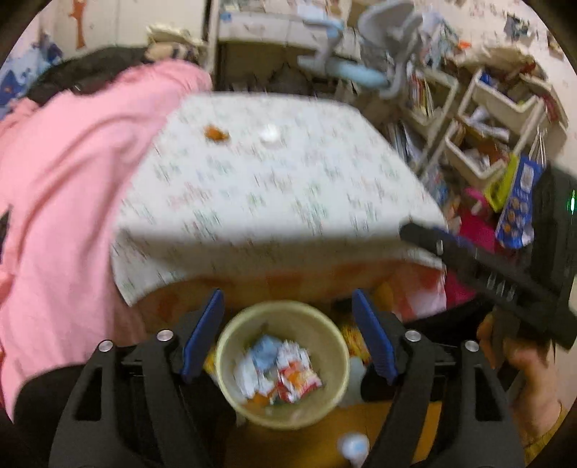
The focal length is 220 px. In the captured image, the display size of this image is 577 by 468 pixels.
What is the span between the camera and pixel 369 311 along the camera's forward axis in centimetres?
9.7

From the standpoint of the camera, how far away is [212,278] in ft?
1.177

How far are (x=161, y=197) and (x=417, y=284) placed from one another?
472mm

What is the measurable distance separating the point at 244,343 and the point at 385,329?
443 millimetres

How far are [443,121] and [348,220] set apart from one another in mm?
896

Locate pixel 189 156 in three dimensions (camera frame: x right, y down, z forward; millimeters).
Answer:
(-150, -120, 305)

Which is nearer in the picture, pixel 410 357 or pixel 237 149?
pixel 410 357

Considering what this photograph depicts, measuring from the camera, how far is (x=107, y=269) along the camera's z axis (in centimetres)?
18.2

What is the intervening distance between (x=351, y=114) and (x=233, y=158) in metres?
0.432

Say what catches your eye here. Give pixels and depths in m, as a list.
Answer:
- bed [274,187]: 0.285 m

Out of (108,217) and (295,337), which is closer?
(108,217)

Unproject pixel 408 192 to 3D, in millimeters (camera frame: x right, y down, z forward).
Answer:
(205, -70, 333)

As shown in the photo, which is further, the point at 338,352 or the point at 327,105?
the point at 327,105

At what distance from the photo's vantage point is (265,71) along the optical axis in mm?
1463

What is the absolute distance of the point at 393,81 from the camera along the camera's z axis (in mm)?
678

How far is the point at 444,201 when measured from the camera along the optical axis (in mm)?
814

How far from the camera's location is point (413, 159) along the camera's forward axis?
37.18 inches

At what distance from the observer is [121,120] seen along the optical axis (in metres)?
0.283
